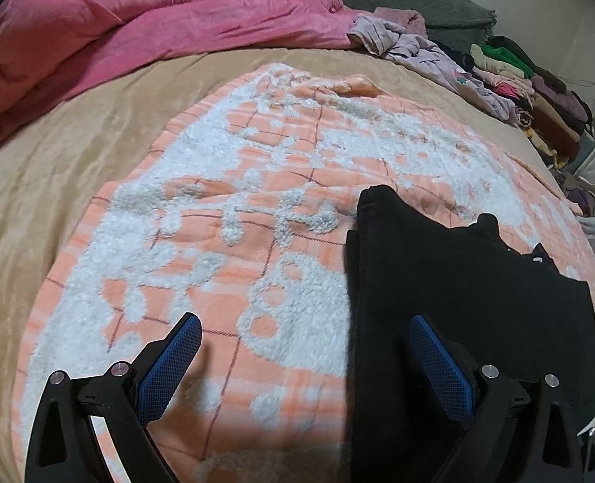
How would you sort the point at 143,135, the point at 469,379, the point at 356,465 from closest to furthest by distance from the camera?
the point at 469,379 < the point at 356,465 < the point at 143,135

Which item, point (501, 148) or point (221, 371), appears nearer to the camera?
point (221, 371)

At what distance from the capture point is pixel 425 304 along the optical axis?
0.452 feet

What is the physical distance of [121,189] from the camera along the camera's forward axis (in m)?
0.164

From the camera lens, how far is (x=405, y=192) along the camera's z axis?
207 millimetres

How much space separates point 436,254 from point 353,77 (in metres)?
0.333

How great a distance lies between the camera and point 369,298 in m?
0.141

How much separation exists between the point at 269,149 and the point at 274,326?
0.547ft

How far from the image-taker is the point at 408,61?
617mm

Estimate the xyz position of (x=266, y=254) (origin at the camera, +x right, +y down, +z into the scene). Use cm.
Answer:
(-2.0, 0.8, 16.6)

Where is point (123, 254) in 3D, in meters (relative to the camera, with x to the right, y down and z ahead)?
(-0.119, 0.009, 0.147)

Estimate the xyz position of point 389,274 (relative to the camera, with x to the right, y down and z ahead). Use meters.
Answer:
(0.054, 0.020, 0.144)

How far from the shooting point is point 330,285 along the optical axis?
165mm

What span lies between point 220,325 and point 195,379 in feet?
0.116

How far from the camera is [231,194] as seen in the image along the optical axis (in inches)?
7.18

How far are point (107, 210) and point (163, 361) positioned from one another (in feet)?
0.479

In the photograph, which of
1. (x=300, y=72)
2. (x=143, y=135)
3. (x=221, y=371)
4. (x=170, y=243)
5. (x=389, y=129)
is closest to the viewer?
(x=221, y=371)

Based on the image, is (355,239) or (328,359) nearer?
(328,359)

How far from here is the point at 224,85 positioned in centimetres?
31.7

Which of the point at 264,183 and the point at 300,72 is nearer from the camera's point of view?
the point at 264,183

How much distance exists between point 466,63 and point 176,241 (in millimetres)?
1905

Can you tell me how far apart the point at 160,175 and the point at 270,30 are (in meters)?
0.542

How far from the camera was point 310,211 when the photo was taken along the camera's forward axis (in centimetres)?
18.2
